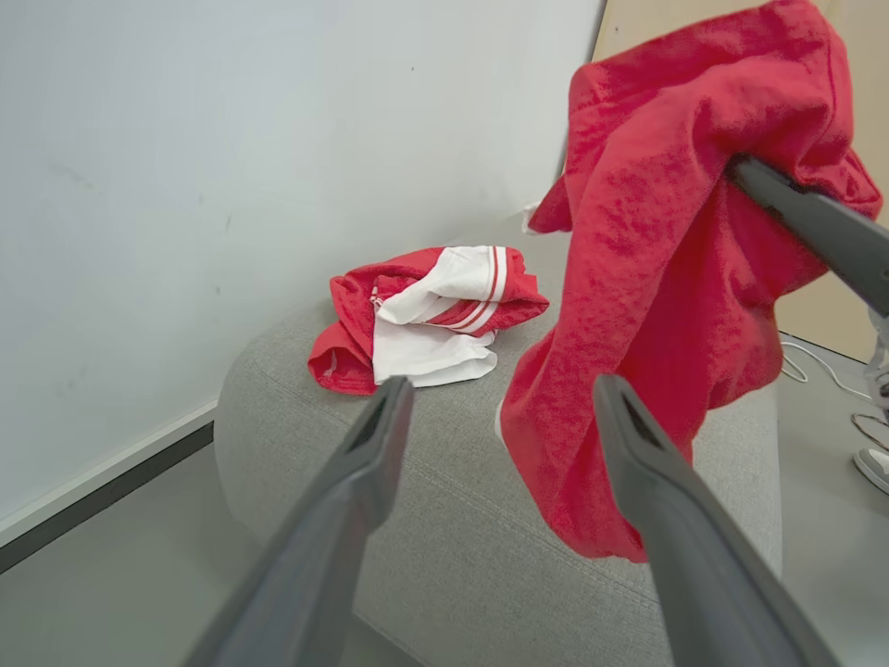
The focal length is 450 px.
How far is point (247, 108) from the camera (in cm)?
57.3
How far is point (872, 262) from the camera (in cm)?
16.0
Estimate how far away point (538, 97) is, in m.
1.27
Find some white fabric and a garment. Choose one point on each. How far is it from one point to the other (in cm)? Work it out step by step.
White fabric: at (431, 353), depth ≈ 43.5 cm
Garment: at (428, 302), depth ≈ 43.2 cm
Offset across the image ≈ 4.9 cm
Depth offset = 43.5 − 43.2 = 0.3 cm
Total distance = √(offset across the image² + depth offset²) = √(4.9² + 0.3²) = 4.9 cm
